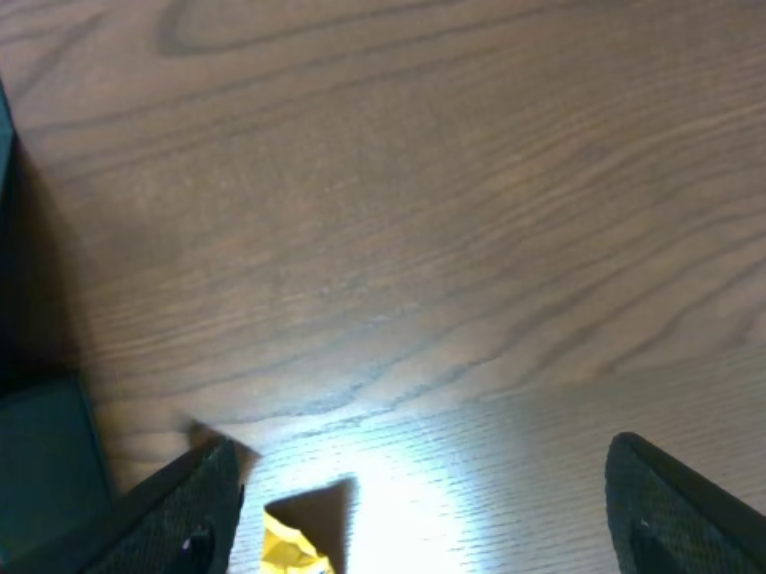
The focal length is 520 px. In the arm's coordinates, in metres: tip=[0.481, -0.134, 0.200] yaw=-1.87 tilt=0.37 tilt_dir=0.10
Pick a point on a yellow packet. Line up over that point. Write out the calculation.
Yellow packet: at (294, 550)
Where the gripper would land: (470, 312)
Error right in the picture ≈ -0.103 m
Error up in the picture ≈ -0.148 m
Picture right, in the arm's axes = (cos(yaw), sin(yaw)) = (cos(-1.87), sin(-1.87)) = (-0.295, -0.956)
Picture up, in the arm's axes = (-sin(yaw), cos(yaw)) = (0.956, -0.295)
Move = error right × picture right + error up × picture up = -0.103 × (-0.295, -0.956) + (-0.148) × (0.956, -0.295) = (-0.111, 0.142) m
New position = tip + move = (0.481, -0.134) + (-0.111, 0.142) = (0.370, 0.008) m
Length of the move = √((-0.111)² + 0.142²) = 0.180 m
Lined up before moving (within 0.02 m)? 0.180 ≥ 0.02, so no
